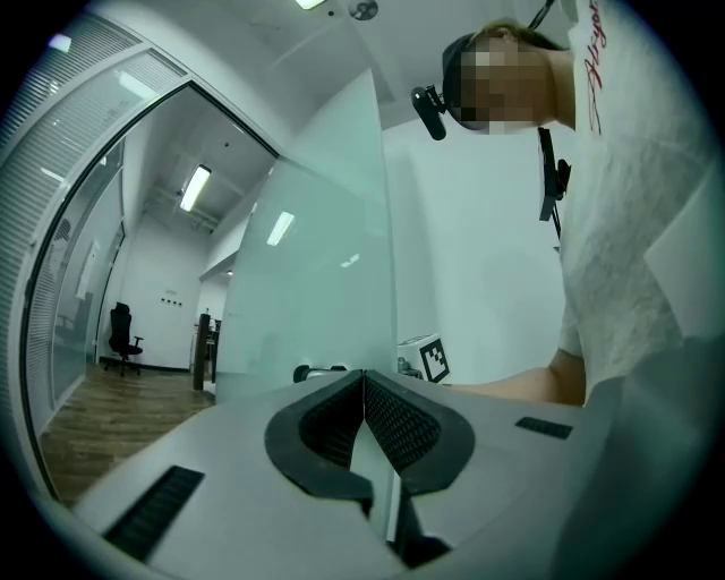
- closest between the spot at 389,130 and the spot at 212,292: The spot at 389,130.
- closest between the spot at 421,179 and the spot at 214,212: The spot at 421,179.
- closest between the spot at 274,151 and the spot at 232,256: The spot at 274,151.
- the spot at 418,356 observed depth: 20.3 cm.
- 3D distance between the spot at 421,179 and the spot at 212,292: 434.4 cm.
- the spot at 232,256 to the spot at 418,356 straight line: 287.5 cm.
